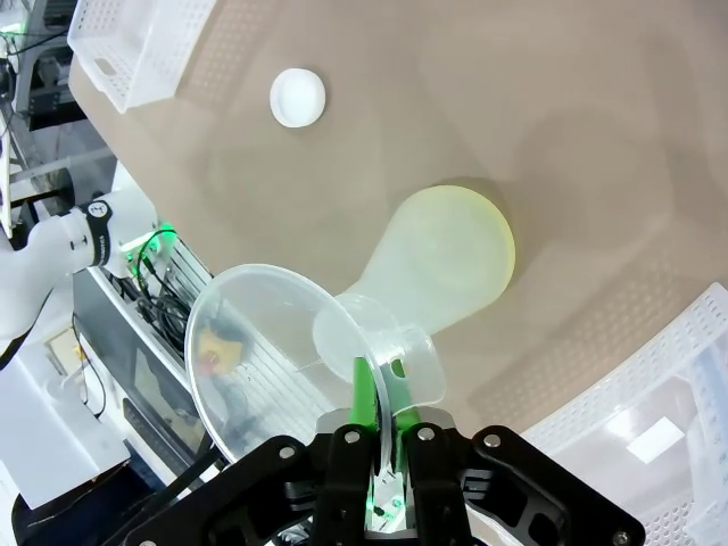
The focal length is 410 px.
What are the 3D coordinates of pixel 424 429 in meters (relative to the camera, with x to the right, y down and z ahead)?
(0.016, 0.040, 0.104)

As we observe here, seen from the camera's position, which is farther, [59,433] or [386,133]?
[59,433]

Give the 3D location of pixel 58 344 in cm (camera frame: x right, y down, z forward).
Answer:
(-180.6, 39.1, 192.7)

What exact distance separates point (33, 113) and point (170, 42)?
1.395 m

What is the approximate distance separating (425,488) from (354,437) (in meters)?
0.025

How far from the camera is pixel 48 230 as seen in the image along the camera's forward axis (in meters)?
0.538

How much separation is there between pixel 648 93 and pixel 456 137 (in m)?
0.150

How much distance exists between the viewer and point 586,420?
0.876 feet

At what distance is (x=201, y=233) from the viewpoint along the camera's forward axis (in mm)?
471

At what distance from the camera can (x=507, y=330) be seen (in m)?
0.331

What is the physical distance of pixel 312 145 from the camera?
357mm

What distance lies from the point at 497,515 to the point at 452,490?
30 millimetres

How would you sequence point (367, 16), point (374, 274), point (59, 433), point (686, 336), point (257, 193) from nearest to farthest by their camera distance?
point (686, 336) → point (367, 16) → point (374, 274) → point (257, 193) → point (59, 433)

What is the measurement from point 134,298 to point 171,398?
0.244m

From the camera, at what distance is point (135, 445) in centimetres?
117.1

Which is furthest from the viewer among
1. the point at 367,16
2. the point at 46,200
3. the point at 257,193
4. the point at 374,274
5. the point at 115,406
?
the point at 46,200

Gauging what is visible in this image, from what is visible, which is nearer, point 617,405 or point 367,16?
point 617,405

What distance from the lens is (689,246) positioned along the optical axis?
236mm

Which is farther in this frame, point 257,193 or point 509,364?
point 257,193

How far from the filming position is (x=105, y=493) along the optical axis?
109.0cm

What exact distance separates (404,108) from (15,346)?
64.7 centimetres

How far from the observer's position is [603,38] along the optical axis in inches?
8.54

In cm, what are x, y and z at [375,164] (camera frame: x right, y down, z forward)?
(0.8, -9.4, 33.6)
